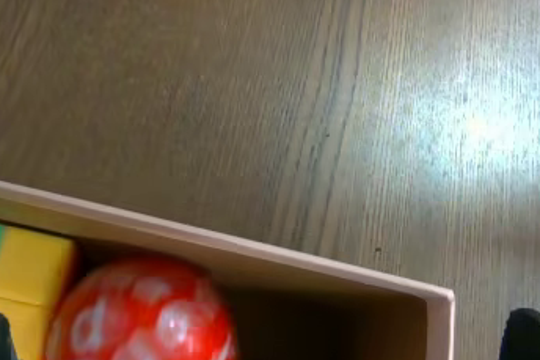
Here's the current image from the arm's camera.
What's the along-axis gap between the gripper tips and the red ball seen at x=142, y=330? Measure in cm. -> 5.2 centimeters
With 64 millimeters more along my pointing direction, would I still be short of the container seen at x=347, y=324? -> yes
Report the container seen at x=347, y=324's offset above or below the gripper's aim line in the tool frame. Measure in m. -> 0.104 meters down
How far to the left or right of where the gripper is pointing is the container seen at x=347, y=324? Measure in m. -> 0.040 meters right
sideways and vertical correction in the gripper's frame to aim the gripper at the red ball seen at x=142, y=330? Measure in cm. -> 3.8 centimeters left, then 5.0 centimeters down
